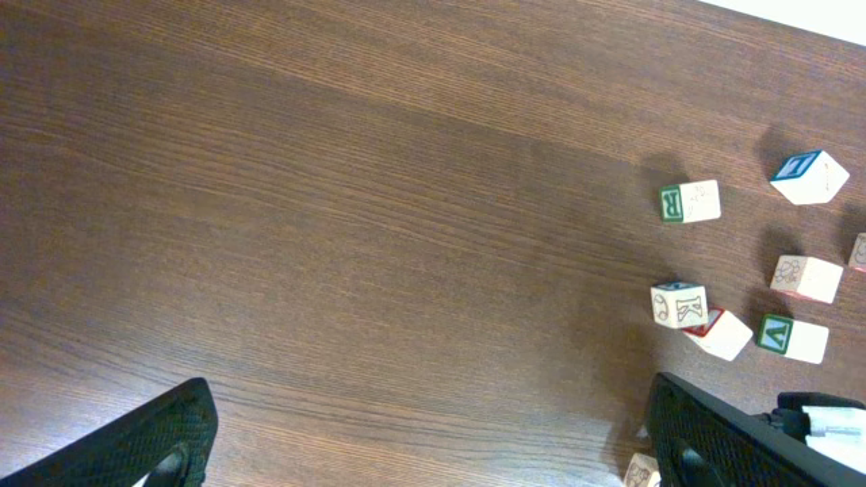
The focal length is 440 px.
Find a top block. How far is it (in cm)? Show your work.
Pixel: (809, 177)
Opposite edges: (788, 158), (832, 198)
Apparent size = sqrt((832 - 788)^2 + (198 - 158)^2) = 59 px
Actual size: about 4.6 cm
Depth = focal length * actual size / apparent size = 440 * 4.6 / 59 = 34.3 cm
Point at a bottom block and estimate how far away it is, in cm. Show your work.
Pixel: (794, 338)
Opposite edges: (788, 356), (797, 320)
Apparent size = sqrt((797 - 788)^2 + (356 - 320)^2) = 37 px
Actual size: about 2.9 cm
Depth = focal length * actual size / apparent size = 440 * 2.9 / 37 = 34.5 cm
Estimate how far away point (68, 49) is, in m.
0.342
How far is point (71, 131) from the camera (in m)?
0.343
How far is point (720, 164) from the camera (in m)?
0.376
